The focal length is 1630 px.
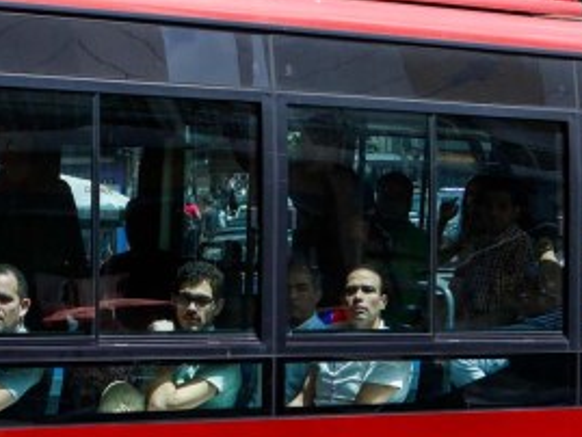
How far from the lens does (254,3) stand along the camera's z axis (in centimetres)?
637

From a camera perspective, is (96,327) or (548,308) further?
(548,308)

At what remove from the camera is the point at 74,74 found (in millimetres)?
5851

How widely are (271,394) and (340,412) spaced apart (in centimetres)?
32

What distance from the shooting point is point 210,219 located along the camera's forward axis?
613 cm

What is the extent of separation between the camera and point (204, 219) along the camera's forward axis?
6.11 meters

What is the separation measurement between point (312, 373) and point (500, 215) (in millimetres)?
1156

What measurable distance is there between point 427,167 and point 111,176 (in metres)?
1.42

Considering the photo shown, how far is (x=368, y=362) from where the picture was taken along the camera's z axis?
21.0 feet

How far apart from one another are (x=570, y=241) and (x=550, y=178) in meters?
0.28

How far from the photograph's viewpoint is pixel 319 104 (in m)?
6.39

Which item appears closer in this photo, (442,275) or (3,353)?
(3,353)

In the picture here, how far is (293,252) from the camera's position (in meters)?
6.30

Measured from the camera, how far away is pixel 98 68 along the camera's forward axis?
19.4 feet

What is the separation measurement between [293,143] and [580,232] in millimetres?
1470

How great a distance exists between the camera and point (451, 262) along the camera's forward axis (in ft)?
21.9

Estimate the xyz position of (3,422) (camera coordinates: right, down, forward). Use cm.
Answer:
(-100, 71, 561)

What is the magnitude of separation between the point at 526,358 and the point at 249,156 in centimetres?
152

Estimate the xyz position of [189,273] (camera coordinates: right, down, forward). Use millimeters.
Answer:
(-380, 206, 6082)

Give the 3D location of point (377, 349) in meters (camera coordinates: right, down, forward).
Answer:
(0.34, 0.51, 6.42)
